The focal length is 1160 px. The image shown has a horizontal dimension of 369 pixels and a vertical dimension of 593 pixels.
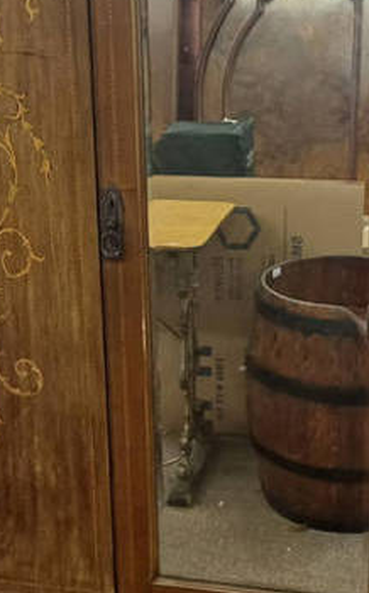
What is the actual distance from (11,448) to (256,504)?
38 centimetres

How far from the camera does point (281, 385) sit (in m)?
1.72

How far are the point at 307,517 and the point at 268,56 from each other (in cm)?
67

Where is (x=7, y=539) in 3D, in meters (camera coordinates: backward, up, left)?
(-1.80, -0.37, 0.27)

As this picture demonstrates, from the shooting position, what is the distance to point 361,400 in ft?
5.39

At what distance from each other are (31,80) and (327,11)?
409 millimetres

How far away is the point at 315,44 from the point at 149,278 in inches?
15.5

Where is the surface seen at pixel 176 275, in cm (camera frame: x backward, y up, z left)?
(-165, 3, 1)

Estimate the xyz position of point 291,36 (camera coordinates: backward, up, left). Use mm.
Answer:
(-1585, 357, -148)

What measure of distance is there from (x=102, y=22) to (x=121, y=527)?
750mm

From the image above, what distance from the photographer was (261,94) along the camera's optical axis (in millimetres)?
1596

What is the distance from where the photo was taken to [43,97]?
5.06 feet

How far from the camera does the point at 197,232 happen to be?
5.36ft

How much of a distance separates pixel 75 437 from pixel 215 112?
519 millimetres

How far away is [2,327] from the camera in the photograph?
1685 millimetres

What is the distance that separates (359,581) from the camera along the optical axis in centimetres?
171

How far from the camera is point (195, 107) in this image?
1595 millimetres

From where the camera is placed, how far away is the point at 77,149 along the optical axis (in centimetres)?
156
